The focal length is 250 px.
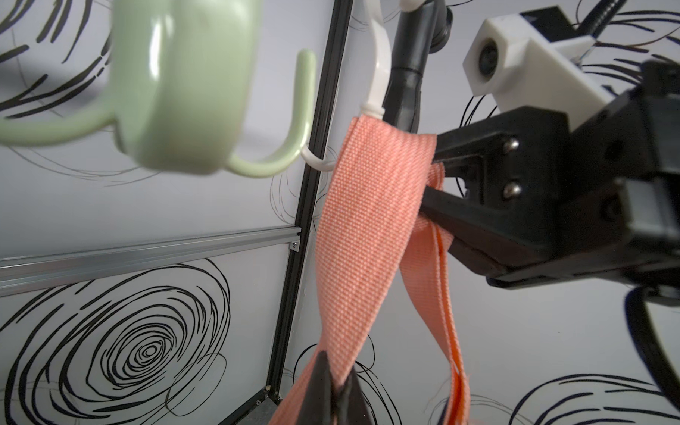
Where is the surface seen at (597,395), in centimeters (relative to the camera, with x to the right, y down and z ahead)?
(37.5, 25.0, 36.6)

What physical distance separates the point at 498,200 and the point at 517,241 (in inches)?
0.97

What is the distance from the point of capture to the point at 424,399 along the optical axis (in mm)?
493

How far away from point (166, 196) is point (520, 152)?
0.415 metres

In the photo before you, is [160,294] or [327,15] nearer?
[160,294]

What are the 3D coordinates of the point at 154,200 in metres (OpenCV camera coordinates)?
(-0.264, -0.016, 0.348)

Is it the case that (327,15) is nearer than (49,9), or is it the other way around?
(49,9)

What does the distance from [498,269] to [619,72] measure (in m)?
0.440

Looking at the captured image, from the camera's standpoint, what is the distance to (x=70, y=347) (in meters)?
0.312

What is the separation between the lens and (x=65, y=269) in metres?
0.263

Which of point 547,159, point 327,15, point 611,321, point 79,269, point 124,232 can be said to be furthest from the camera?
point 327,15

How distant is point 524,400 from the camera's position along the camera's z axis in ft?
1.347

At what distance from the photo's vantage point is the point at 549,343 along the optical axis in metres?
0.393

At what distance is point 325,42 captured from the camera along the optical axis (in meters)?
0.557

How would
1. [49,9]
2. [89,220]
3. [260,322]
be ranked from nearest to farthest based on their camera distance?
1. [49,9]
2. [89,220]
3. [260,322]

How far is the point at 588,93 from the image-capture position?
0.114 meters

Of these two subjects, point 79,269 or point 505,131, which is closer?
point 505,131

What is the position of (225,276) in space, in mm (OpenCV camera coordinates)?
(-228, 120, 490)

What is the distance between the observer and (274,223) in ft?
1.855

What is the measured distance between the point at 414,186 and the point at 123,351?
0.491 metres

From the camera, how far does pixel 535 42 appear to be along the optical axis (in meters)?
0.133

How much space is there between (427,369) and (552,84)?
1.668 ft

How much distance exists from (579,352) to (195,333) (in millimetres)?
638
